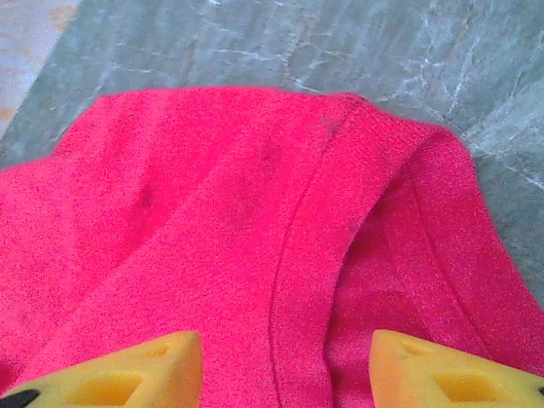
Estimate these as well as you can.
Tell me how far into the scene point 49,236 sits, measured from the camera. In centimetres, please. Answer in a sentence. Looking through the camera, point 49,236 is about 18.2 centimetres away.
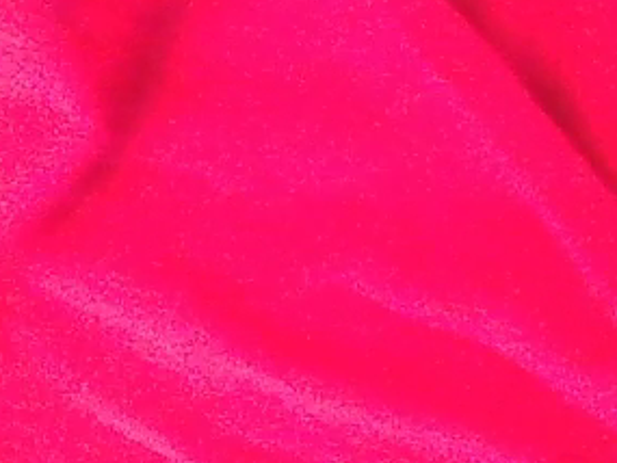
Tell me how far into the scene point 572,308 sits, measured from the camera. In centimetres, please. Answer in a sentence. Looking through the camera, point 572,308 is about 15.4 centimetres away.
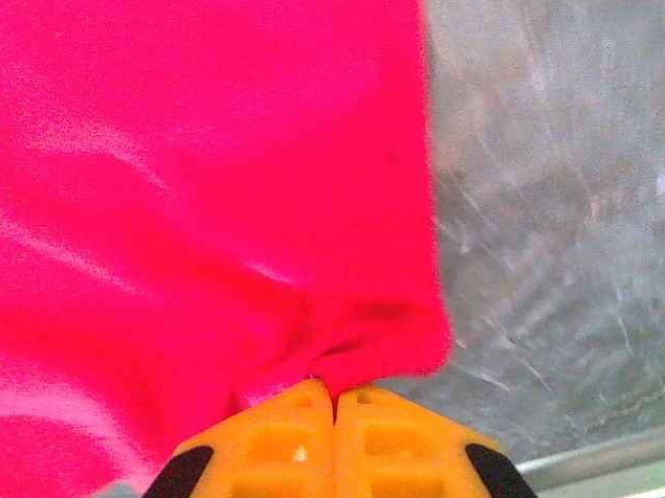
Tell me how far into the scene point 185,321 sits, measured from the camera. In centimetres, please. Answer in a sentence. Looking through the camera, point 185,321 is about 10.9 centimetres away.
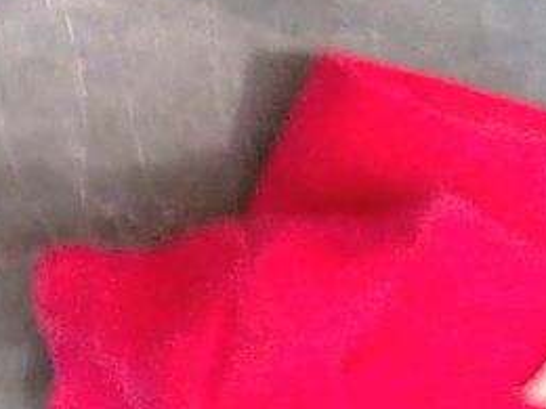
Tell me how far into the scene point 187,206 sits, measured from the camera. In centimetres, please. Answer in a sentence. Looking through the camera, point 187,206 is about 16.1 centimetres away.
